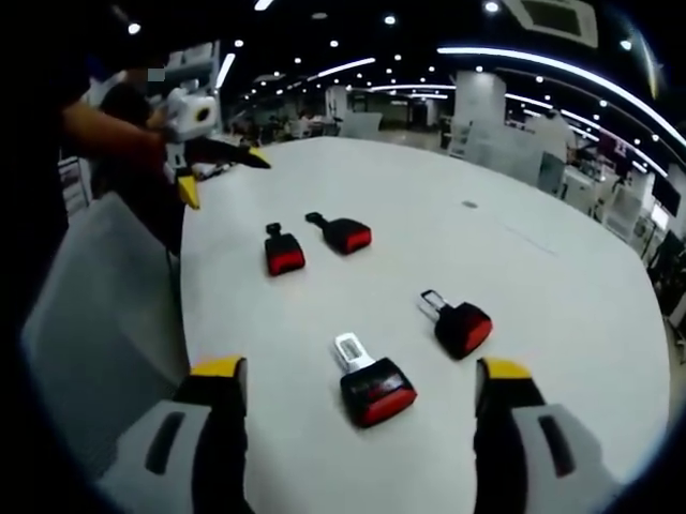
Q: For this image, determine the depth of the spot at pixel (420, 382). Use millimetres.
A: Looks like 176 mm.
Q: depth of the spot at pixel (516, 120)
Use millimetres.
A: About 3154 mm.
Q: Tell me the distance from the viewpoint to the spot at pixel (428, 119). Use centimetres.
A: That's 463.6 cm.
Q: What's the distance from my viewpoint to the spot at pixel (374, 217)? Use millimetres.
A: 430 mm or so.
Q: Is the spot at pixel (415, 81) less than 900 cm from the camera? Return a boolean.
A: true
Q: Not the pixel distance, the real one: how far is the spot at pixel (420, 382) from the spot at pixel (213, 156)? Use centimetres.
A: I'd say 39.7 cm.
